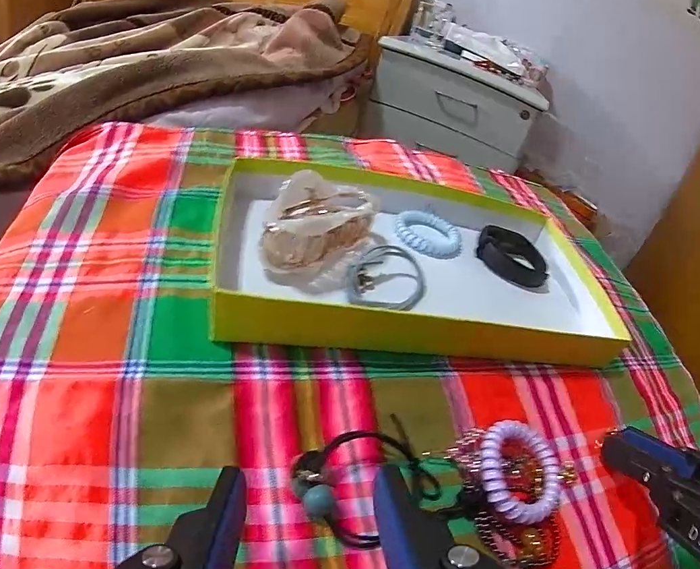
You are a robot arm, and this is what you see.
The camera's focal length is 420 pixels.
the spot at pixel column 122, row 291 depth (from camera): 20.6 cm
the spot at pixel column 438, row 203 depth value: 33.4 cm
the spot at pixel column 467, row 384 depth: 21.5 cm
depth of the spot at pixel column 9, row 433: 12.7 cm
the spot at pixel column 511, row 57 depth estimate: 94.6 cm
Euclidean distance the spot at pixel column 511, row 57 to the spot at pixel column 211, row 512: 120.1 cm
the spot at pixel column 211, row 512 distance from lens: 8.3 cm
